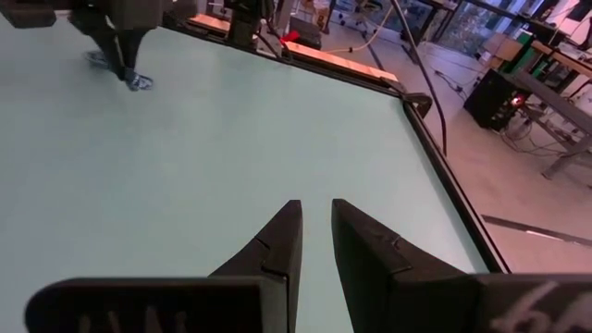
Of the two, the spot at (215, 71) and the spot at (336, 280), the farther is the spot at (215, 71).
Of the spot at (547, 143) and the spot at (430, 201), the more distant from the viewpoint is the spot at (547, 143).
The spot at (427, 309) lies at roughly 46mm from the camera.
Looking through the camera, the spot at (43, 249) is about 228mm away.
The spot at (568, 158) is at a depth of 2603mm.
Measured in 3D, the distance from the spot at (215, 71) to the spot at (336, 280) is 396mm.
